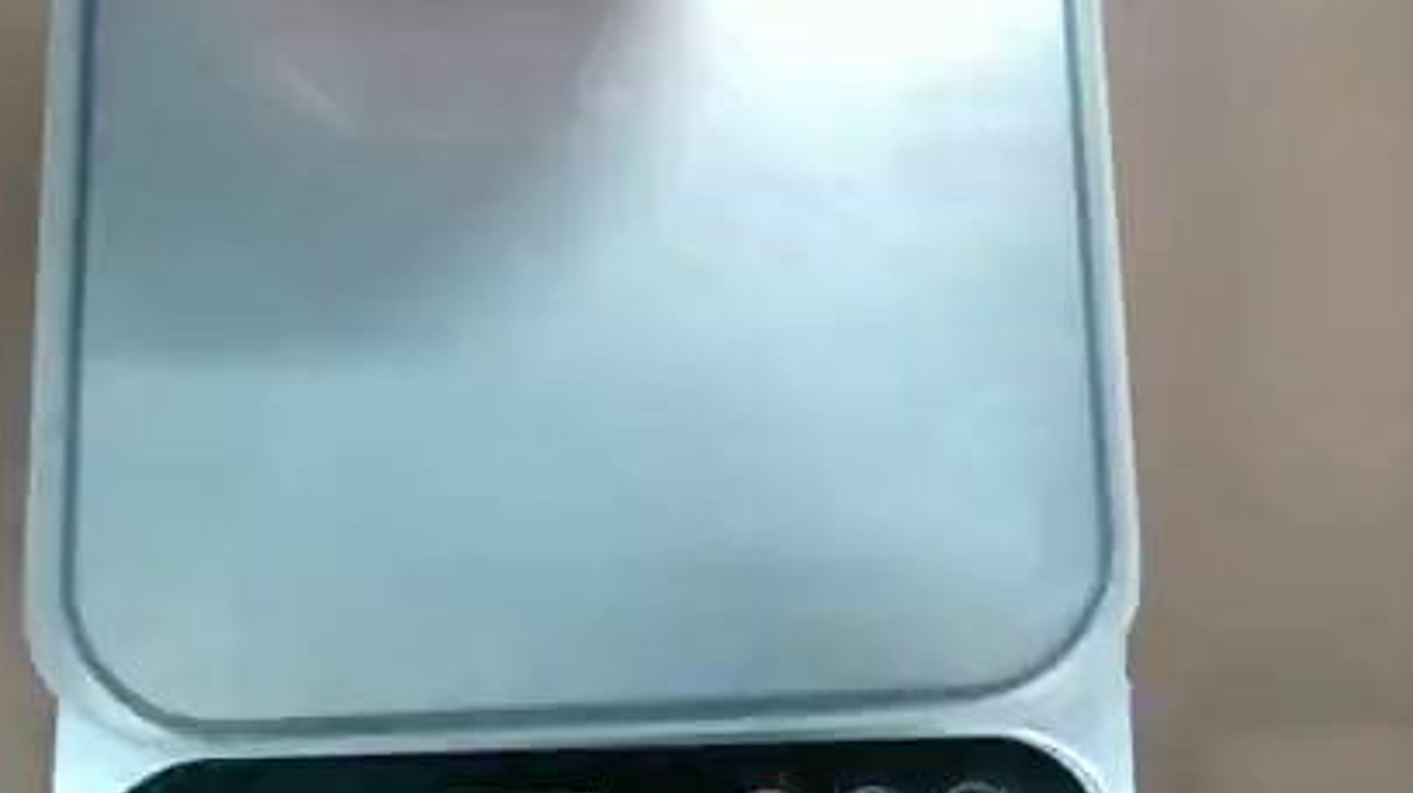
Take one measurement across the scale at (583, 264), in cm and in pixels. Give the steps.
Actual span ≈ 14.2 cm
Opposite edges: (31, 454), (1126, 375)
Span in the image = √((1126 - 31)² + (454 - 375)²) = 1098 px
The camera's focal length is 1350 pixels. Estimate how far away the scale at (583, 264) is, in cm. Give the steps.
Distance = focal length · actual span / span in the image = 1350 · 14.2 / 1098 = 17.5 cm
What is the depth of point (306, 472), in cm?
17.1
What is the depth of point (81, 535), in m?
0.167
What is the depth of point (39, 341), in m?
0.170
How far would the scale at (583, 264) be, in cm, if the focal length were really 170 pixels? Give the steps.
Distance = focal length · actual span / span in the image = 170 · 14.2 / 1098 = 2.2 cm
